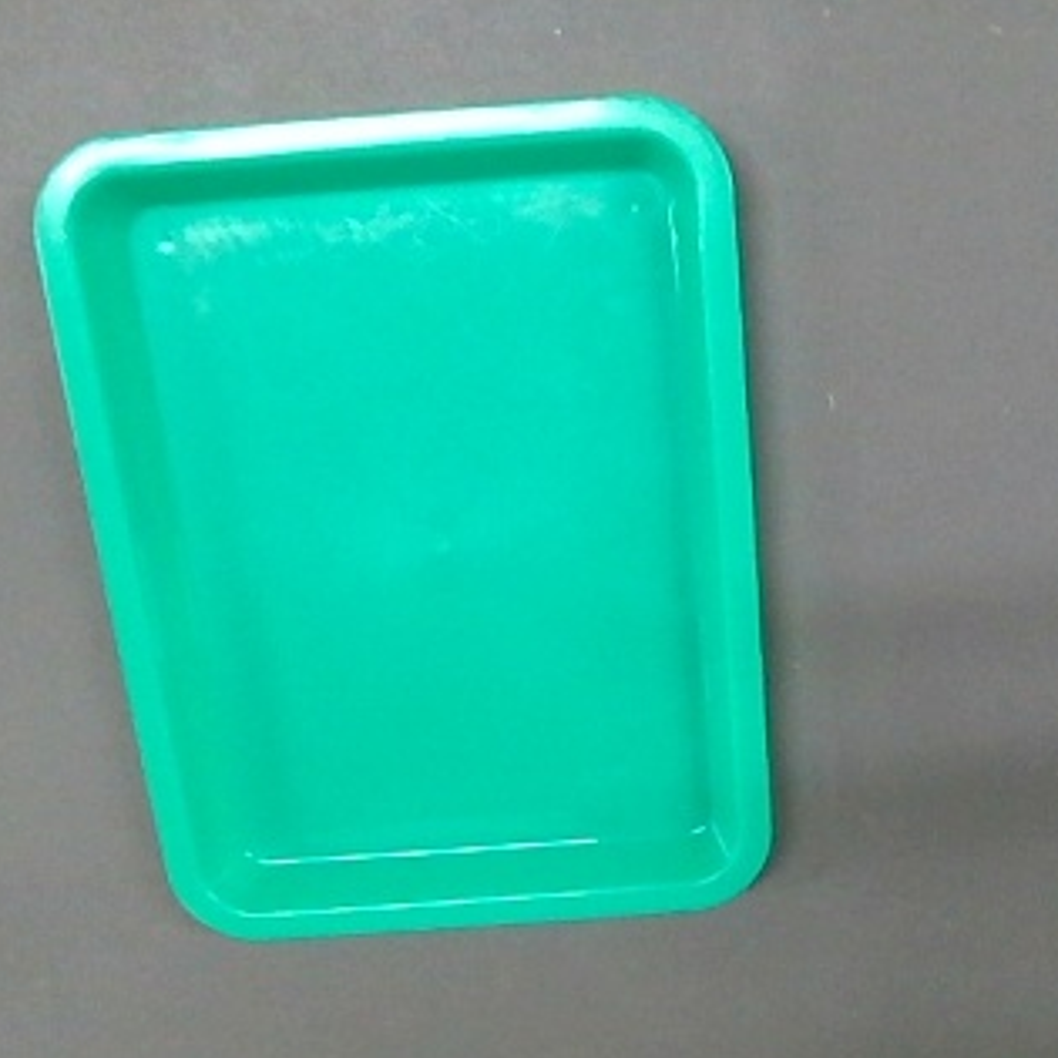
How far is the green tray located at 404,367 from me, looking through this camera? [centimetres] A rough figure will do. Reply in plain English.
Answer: The estimated depth of the green tray located at 404,367 from the camera is 53 centimetres.
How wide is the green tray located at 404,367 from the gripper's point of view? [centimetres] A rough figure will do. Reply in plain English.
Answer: To fit around the green tray located at 404,367, the fingers should spread 27 centimetres.
